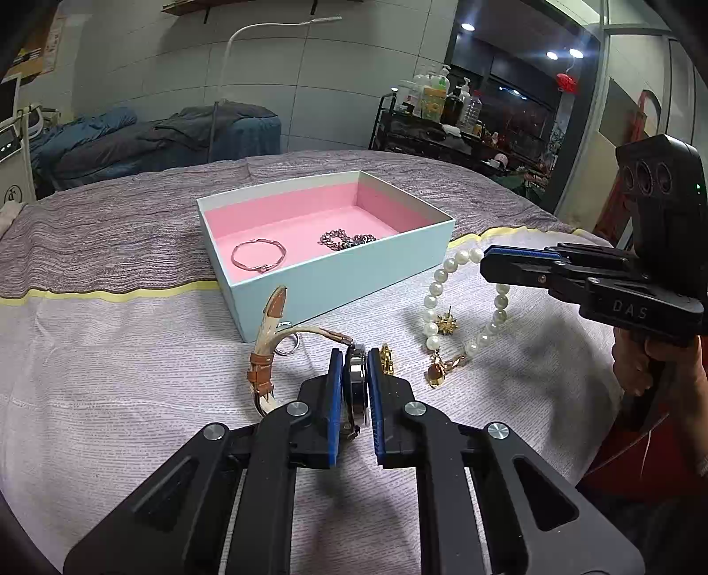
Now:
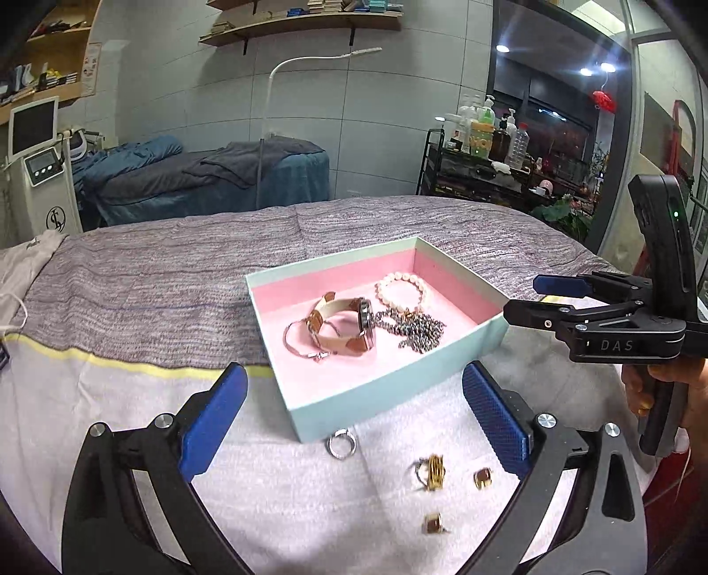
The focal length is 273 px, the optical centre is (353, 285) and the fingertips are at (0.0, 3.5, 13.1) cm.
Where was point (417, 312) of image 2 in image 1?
[359, 233]
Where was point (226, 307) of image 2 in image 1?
[178, 238]
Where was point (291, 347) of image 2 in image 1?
[238, 262]
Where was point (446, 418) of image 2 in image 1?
[389, 319]
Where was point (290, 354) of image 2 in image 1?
[236, 267]
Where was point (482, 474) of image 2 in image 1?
[434, 372]
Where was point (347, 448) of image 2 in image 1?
[290, 345]
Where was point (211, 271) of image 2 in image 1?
[164, 212]
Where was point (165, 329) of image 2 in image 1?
[119, 261]
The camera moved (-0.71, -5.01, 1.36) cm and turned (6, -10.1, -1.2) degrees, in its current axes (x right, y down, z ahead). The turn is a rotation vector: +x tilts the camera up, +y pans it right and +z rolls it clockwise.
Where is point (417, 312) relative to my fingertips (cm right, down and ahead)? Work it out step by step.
Same point in image 1: (359, 233)
Lens distortion: small
With the camera's turn undone = (359, 233) rotated by (-6, 10.1, 1.2) degrees = (408, 262)
Shift in y = 262 - 312 = -50 px
Pixels from centre = 262 - 285 = -23 px
Depth = (focal length * move down - pixels from centre * move ahead) / shift = (273 * (-5.01) - (-23) * 1.36) / (-50) = (-1367.73 - (-31.28)) / (-50) = -1336.45 / (-50) = 26.7 cm
Right of the camera = (x - centre x) * depth / focal length = (417 - 353) * 26.7 / 273 = 6.3 cm
Down from the camera = (y - centre y) * depth / focal length = (312 - 285) * 26.7 / 273 = 2.6 cm
From the fingertips = (right, down, depth) - fingertips = (6.3, 2.6, 26.7) - (0.0, 3.5, 13.1) = (6.3, -0.9, 13.6) cm
If I closed now, would that point be between the fingertips? no
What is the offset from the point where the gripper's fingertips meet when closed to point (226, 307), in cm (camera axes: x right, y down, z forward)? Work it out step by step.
Same point in image 1: (178, 238)
Lens distortion: too large to triangulate
Depth: about 26.6 cm
Right of the camera: about -13.4 cm
Down from the camera: about 2.3 cm
From the fingertips = (right, down, depth) - fingertips = (-13.4, 2.3, 26.6) - (0.0, 3.5, 13.1) = (-13.4, -1.2, 13.5) cm
If I closed now, would that point be between the fingertips? no
